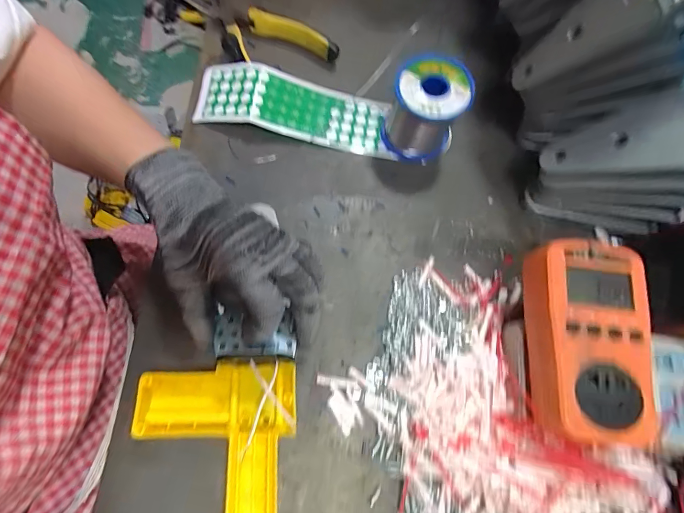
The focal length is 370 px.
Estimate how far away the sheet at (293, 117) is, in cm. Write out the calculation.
Opposite edges: (191, 117), (397, 157)
True size ≈ 20.7 cm
Apparent size = √((397 − 191)² + (157 − 117)²) = 210 px
Depth = focal length × true size ÷ apparent size = 370 × 20.7 ÷ 210 = 36.5 cm
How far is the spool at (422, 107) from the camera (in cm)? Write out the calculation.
Opposite edges: (442, 55), (414, 161)
True size ≈ 10.1 cm
Apparent size = √((442 − 414)² + (161 − 55)²) = 110 px
Depth = focal length × true size ÷ apparent size = 370 × 10.1 ÷ 110 = 34.0 cm
